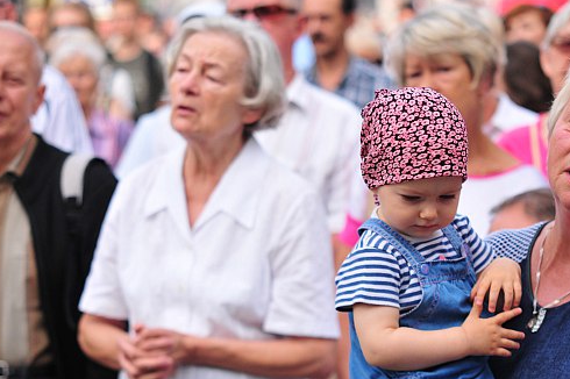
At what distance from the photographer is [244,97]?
883cm

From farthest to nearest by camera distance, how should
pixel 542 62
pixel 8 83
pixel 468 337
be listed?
pixel 542 62 > pixel 8 83 > pixel 468 337

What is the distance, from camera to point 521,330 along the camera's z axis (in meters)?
5.70

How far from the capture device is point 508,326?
575cm

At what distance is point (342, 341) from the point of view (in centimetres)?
931

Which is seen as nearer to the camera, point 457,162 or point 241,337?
point 457,162

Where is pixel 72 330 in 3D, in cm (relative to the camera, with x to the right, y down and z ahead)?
(-84, 56, 911)

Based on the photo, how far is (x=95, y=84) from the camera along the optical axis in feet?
58.4

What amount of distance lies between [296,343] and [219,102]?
99 centimetres

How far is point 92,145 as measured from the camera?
1720cm

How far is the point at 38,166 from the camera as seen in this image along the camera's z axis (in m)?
9.44

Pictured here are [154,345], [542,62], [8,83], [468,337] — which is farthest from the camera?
[542,62]

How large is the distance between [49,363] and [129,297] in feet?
2.67

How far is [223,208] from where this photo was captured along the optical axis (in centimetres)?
840

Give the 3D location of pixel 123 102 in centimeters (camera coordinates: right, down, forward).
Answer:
(-145, -78, 2084)

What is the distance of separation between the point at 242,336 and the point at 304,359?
0.25 meters

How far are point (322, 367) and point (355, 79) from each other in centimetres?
781

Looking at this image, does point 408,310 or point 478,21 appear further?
point 478,21

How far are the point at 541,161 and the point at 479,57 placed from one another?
84cm

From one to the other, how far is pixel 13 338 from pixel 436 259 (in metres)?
3.66

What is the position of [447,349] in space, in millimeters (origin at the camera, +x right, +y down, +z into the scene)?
(376, 371, 5352)

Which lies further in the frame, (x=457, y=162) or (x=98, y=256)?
(x=98, y=256)

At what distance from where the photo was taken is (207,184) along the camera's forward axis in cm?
872
